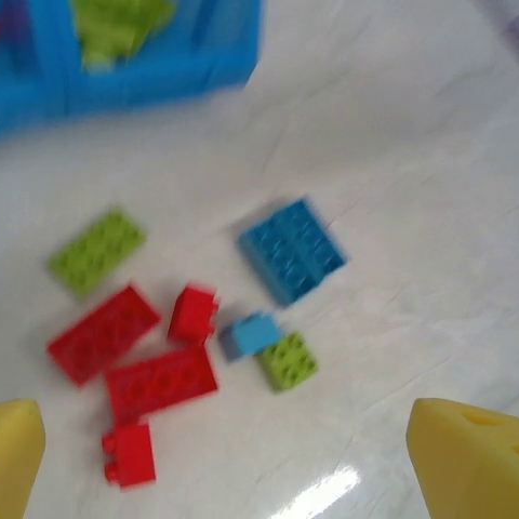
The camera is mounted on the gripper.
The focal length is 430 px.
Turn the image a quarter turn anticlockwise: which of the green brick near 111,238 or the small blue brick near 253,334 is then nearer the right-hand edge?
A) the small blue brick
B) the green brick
A) the small blue brick
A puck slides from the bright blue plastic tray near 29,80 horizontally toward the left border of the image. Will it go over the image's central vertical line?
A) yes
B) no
B) no
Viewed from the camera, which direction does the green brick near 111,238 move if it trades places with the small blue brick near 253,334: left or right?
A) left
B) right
B) right
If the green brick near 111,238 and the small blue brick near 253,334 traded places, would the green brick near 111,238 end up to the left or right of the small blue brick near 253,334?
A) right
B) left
A) right
